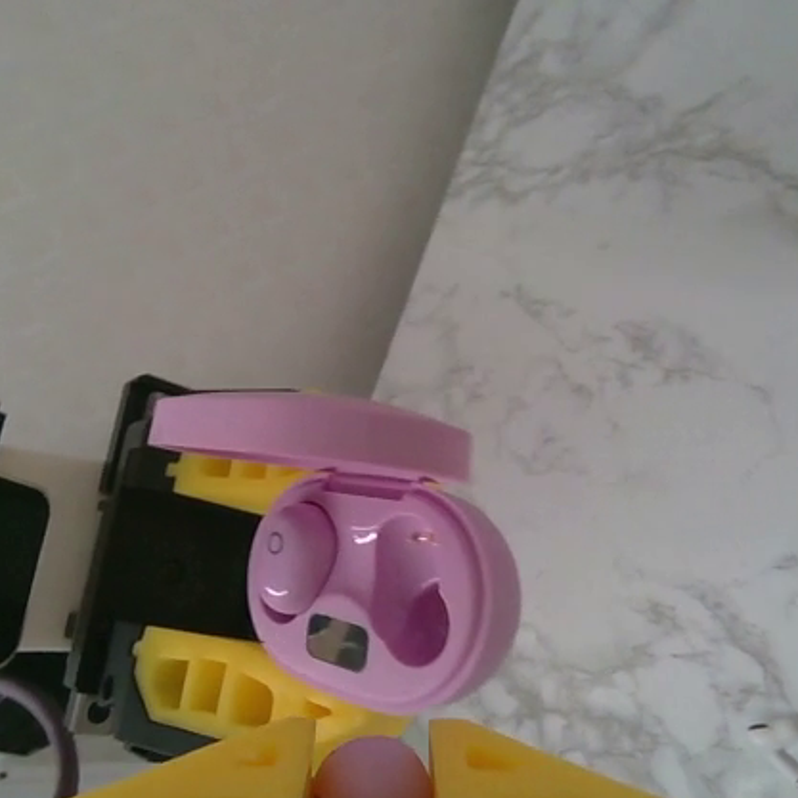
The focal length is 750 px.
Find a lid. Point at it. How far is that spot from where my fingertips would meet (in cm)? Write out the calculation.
Where the fingertips would meet: pixel (378, 743), depth ≈ 9.4 cm
Lid: pixel (280, 429), depth ≈ 10.1 cm
Forward = object depth - fingertip depth = 10.1 - 9.4 = 0.7 cm
Right of the fingertips ≈ -1.3 cm
Down from the fingertips ≈ -4.0 cm
Distance = √(forward² + right² + down²) = √(0.7² + (-1.3)² + (-4.0)²) = 4.3 cm
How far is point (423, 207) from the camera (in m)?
0.804
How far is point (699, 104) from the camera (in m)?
0.499
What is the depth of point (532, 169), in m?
0.634
